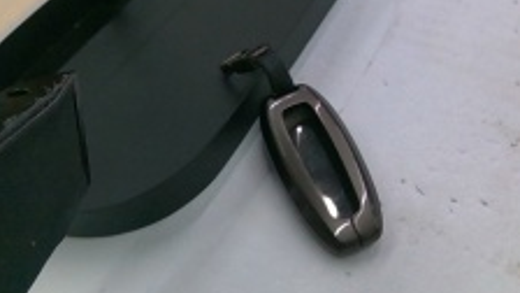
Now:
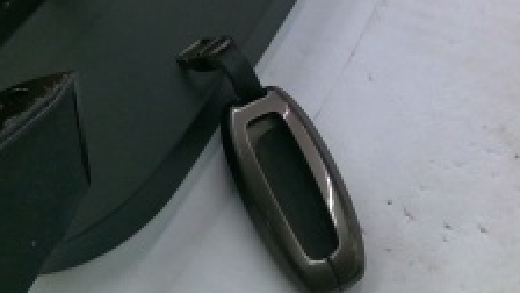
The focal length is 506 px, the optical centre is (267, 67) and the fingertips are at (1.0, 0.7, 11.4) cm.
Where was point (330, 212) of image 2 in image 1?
[354, 185]
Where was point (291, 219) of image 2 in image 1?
[321, 190]
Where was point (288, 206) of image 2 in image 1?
[318, 180]
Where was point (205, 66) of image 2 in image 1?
[247, 67]
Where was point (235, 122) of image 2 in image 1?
[272, 110]
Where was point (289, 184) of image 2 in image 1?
[318, 164]
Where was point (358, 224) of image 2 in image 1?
[377, 196]
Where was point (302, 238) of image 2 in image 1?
[330, 205]
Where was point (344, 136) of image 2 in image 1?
[363, 128]
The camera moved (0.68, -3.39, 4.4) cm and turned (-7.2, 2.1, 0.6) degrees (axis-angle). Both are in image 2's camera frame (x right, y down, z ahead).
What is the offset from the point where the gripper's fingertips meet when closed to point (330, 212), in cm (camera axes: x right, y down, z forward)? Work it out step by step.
Match in image 1: (354, 185)
Lens distortion: small
Without the rotation = (354, 185) rotated by (7.2, -2.1, -0.6) degrees = (334, 118)
Shift in y = 118 - 212 = -94 px
Pixels from centre = 118 - 67 = 51 px
Depth = (focal length · move down - pixels from centre · move ahead) / shift = (506 · (-3.39) - 51 · 4.4) / (-94) = (-1715.34 - 224.4) / (-94) = -1939.74 / (-94) = 20.6 cm
Right of the camera = (x - centre x) · depth / focal length = (330 - 267) · 20.6 / 506 = 2.6 cm
Down from the camera = (y - centre y) · depth / focal length = (212 - 67) · 20.6 / 506 = 5.9 cm
From the fingertips = (right, down, depth) - fingertips = (2.6, 5.9, 20.6) - (1.0, 0.7, 11.4) = (1.6, 5.2, 9.2) cm
Between the fingers? no
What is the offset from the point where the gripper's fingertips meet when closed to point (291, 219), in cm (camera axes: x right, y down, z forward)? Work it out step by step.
Match in image 1: (321, 190)
Lens distortion: small
Without the rotation = (321, 190) rotated by (7.2, -2.1, -0.6) degrees = (302, 124)
Shift in y = 124 - 219 = -95 px
Pixels from centre = 124 - 67 = 57 px
Depth = (focal length · move down - pixels from centre · move ahead) / shift = (506 · (-3.39) - 57 · 4.4) / (-95) = (-1715.34 - 250.8) / (-95) = -1966.14 / (-95) = 20.7 cm
Right of the camera = (x - centre x) · depth / focal length = (291 - 267) · 20.7 / 506 = 1.0 cm
Down from the camera = (y - centre y) · depth / focal length = (219 - 67) · 20.7 / 506 = 6.2 cm
From the fingertips = (right, down, depth) - fingertips = (1.0, 6.2, 20.7) - (1.0, 0.7, 11.4) = (0.0, 5.5, 9.3) cm
Between the fingers? no
